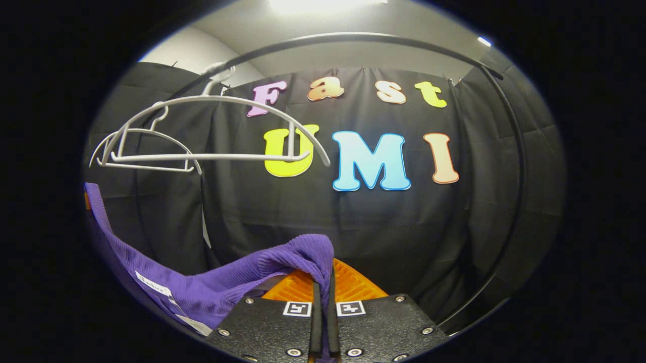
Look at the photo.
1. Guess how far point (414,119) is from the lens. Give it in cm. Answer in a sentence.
The camera sees point (414,119) at a depth of 68.2 cm.
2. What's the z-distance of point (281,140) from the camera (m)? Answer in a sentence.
From the viewpoint of this photo, point (281,140) is 0.810 m away.
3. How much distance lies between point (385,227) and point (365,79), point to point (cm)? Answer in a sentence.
The distance separating point (385,227) and point (365,79) is roughly 97.0 cm.
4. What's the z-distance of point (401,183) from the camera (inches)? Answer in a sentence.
Relative to the camera, point (401,183) sits at a depth of 25.2 in.
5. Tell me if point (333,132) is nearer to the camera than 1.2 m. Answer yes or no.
yes
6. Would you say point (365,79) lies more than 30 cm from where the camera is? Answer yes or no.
yes
